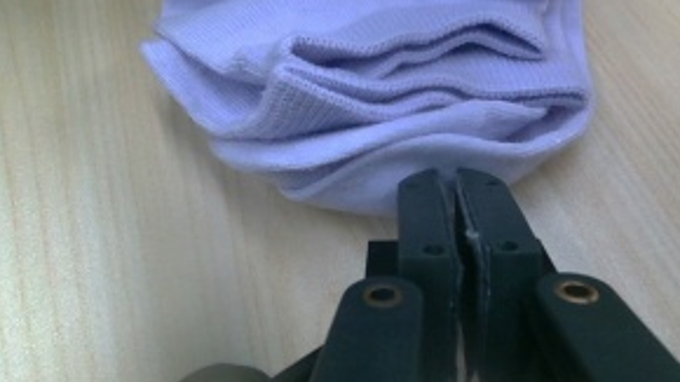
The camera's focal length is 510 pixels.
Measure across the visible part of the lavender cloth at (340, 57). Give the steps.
Real size ≈ 8.9 cm
Edges: (146, 57), (585, 57)
Size in the image = 585 - 146 = 439 px
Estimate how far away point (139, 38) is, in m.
0.142
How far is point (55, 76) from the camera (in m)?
0.137
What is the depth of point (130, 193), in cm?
12.2
